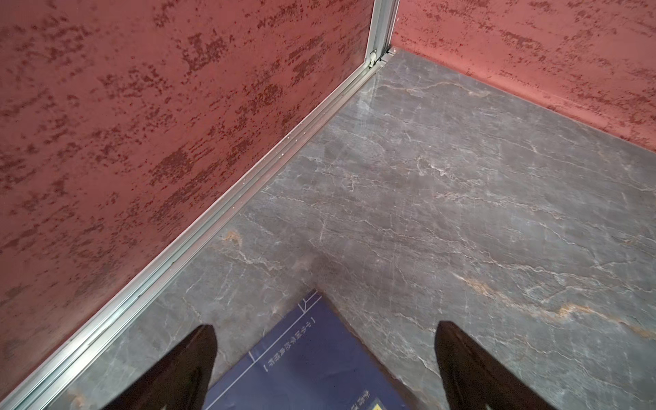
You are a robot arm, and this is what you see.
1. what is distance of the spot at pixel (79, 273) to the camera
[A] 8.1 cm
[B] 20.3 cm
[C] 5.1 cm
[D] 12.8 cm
[B]
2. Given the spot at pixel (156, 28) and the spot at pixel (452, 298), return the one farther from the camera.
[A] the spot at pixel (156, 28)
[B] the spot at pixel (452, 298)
[B]
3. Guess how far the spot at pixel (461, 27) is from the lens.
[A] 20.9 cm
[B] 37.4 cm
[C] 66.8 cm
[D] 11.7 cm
[B]
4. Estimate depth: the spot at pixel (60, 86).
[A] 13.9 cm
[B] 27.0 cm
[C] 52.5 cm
[A]
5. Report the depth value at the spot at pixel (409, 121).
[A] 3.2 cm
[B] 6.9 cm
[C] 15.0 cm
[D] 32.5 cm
[D]
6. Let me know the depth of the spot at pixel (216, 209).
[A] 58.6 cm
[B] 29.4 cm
[B]
